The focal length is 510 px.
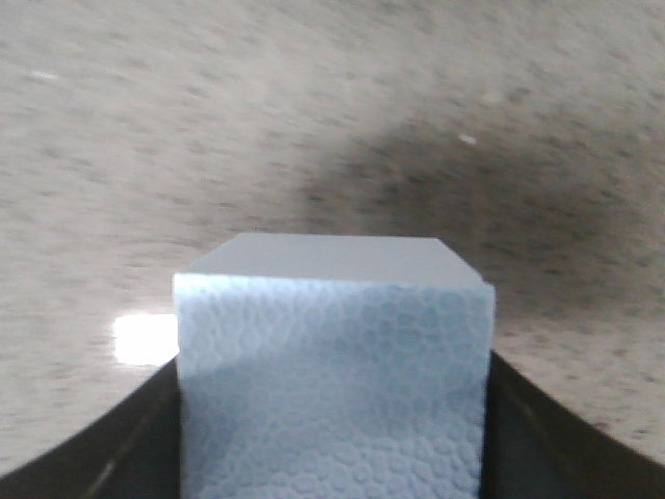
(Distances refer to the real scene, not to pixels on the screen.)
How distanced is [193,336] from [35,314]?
133 millimetres

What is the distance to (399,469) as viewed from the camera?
0.099 metres

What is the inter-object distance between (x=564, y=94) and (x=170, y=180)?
14.2cm

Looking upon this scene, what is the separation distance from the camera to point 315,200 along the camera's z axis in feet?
0.612

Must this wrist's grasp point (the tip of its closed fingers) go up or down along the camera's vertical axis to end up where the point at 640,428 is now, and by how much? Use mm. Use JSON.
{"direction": "down", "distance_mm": 38}

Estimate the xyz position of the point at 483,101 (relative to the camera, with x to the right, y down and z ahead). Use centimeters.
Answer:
(5.4, -4.7, 17.9)

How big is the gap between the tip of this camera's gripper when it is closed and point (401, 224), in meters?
0.082

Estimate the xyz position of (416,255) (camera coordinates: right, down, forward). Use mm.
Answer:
(21, 4, 126)

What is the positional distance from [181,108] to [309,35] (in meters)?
0.052

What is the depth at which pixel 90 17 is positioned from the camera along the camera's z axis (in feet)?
0.599

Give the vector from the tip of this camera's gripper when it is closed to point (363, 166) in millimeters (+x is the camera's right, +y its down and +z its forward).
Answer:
(9, -57, 68)

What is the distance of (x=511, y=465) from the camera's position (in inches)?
3.28

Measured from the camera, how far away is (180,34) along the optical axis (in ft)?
0.596

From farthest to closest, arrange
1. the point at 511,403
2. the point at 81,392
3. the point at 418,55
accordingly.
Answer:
1. the point at 81,392
2. the point at 418,55
3. the point at 511,403

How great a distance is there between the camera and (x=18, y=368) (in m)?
0.200

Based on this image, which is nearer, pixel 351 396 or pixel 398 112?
pixel 351 396

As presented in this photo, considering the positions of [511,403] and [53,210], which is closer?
[511,403]

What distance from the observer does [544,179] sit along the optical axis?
181mm

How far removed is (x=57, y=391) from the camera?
0.201m

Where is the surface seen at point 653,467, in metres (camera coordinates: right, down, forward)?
(0.042, 0.030, 0.067)

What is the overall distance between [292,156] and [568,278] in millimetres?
108

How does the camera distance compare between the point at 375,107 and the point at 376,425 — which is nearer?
the point at 376,425

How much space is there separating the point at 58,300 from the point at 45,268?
1.3cm

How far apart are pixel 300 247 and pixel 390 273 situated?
0.109 ft

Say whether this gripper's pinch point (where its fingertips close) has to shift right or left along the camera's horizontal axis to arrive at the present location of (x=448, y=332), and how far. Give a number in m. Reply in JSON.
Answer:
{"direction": "right", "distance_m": 0.019}

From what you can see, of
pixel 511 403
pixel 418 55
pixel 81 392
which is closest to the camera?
pixel 511 403

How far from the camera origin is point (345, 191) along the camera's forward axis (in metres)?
0.186
